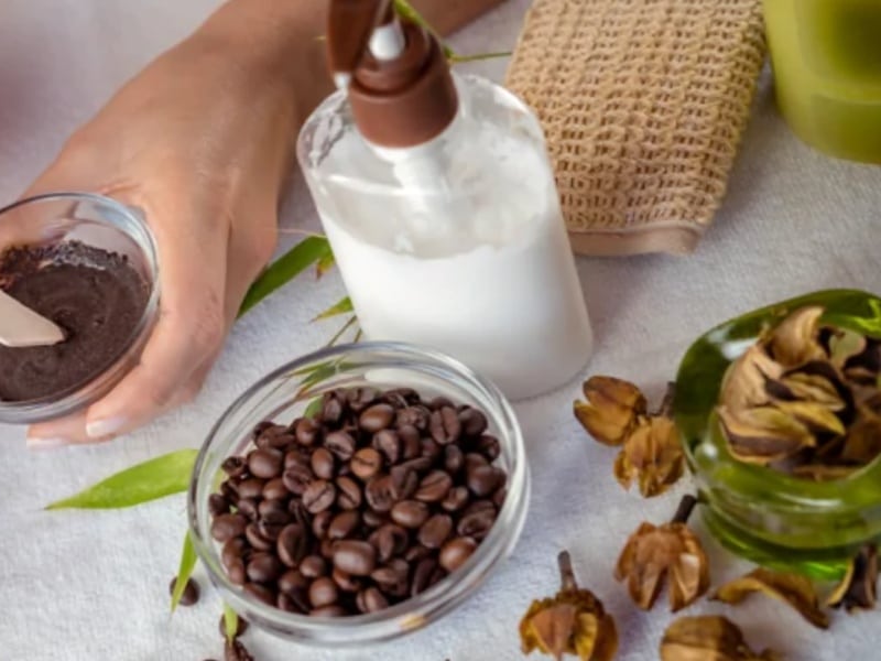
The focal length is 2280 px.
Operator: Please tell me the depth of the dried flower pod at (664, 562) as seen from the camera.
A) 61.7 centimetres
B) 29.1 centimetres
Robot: A)
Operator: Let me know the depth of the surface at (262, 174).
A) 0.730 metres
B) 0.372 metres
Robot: A)
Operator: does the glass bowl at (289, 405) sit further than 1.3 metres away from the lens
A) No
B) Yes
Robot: A)
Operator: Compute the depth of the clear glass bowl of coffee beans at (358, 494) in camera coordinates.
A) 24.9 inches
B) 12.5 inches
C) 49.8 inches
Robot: A)
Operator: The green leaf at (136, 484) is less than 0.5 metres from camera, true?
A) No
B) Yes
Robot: A)
